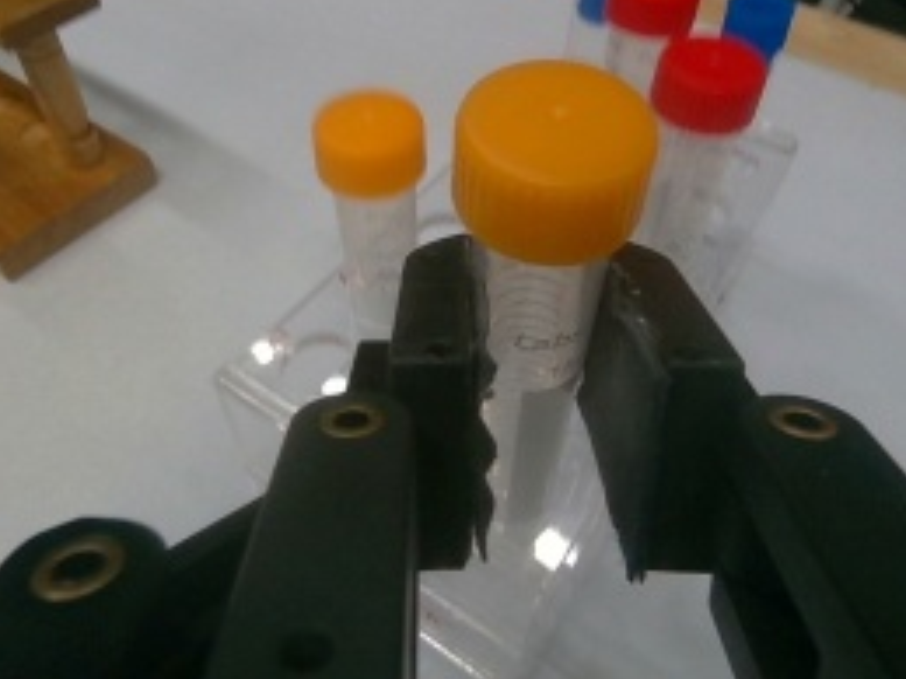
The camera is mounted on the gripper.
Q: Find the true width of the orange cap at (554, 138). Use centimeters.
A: 1.7
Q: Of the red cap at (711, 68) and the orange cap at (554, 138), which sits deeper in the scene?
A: red cap
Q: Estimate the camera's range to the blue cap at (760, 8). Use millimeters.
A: 183
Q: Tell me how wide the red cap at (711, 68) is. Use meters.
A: 0.020
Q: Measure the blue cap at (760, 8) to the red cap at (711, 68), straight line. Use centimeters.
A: 5.2
